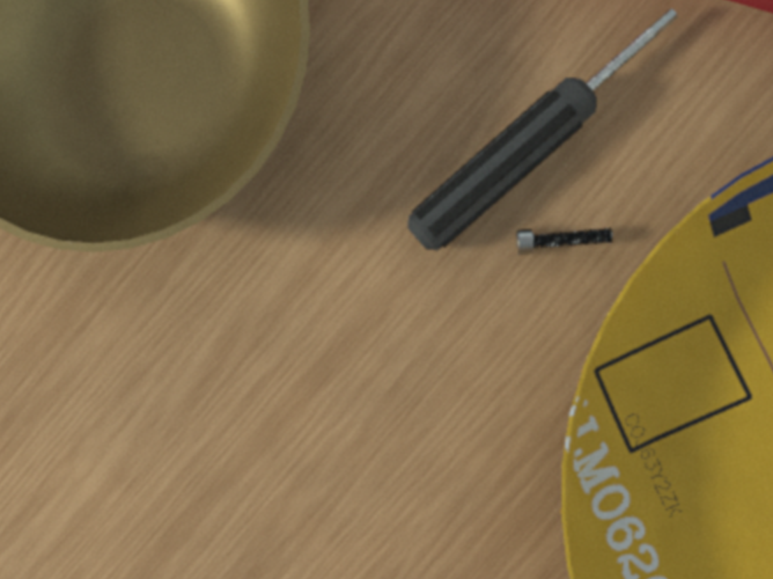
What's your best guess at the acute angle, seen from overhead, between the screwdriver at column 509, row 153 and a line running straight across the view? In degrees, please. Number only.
41
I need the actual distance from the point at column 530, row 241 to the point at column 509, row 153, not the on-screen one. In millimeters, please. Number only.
32
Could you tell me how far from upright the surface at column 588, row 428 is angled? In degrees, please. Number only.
50
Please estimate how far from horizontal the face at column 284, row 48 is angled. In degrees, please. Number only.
53
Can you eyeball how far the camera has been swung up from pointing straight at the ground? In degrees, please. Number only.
9
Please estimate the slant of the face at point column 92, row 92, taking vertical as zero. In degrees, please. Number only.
90
